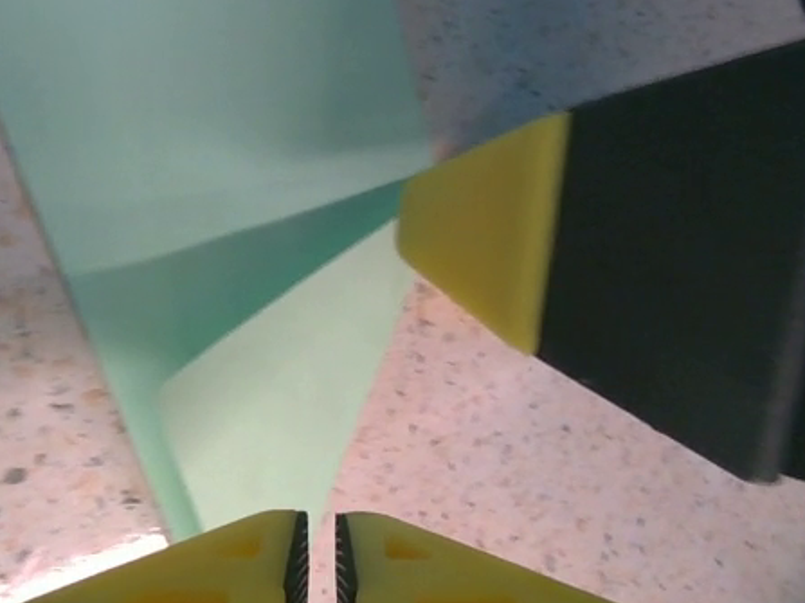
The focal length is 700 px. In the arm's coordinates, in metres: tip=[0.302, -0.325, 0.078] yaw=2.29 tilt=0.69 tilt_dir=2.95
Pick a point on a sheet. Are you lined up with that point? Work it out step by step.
Sheet: at (188, 90)
Where the gripper would land if lowered straight down: (151, 428)
Offset right in the picture ≈ 0.009 m
Offset up in the picture ≈ 0.071 m
Picture right, in the arm's axes = (cos(yaw), sin(yaw)) = (cos(2.29), sin(2.29)) = (-0.659, 0.752)
Picture up, in the arm's axes = (-sin(yaw), cos(yaw)) = (-0.752, -0.659)
Move = offset right · picture right + offset up · picture up = 0.009 · (-0.659, 0.752) + 0.071 · (-0.752, -0.659) = (-0.059, -0.040) m
New position = tip + move = (0.302, -0.325) + (-0.059, -0.040) = (0.243, -0.365) m
Distance to move = √((-0.059)² + (-0.040)²) = 0.071 m
Lined up (within 0.02 m)? 0.071 ≥ 0.02, so no
